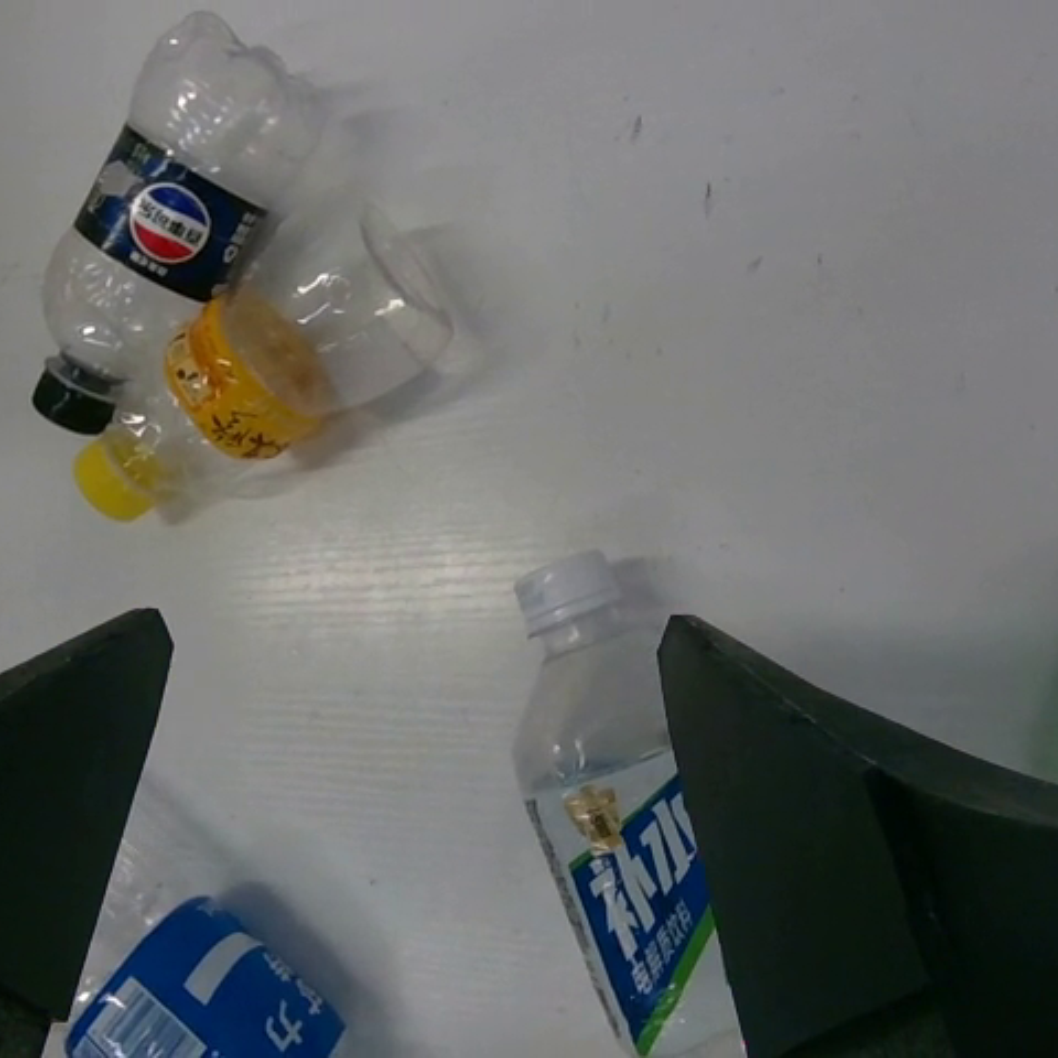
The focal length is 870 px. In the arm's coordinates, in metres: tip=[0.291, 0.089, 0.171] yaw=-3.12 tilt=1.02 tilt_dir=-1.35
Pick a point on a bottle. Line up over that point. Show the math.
Bottle: pixel (219, 133)
Where the gripper would land: (541, 630)
Error right in the picture ~ -0.103 m
Error up in the picture ~ 0.164 m
Picture right, in the arm's axes = (cos(yaw), sin(yaw)) = (cos(-3.12), sin(-3.12)) = (-1.000, -0.022)
Picture up, in the arm's axes = (-sin(yaw), cos(yaw)) = (0.022, -1.000)
Move = error right * picture right + error up * picture up = -0.103 * (-1.000, -0.022) + 0.164 * (0.022, -1.000) = (0.107, -0.162) m
Target = tip + move = (0.291, 0.089) + (0.107, -0.162) = (0.398, -0.073) m
Distance to move = sqrt(0.107**2 + (-0.162)**2) = 0.194 m
Already lined up (within 0.02 m)? 0.194 >= 0.02, so no
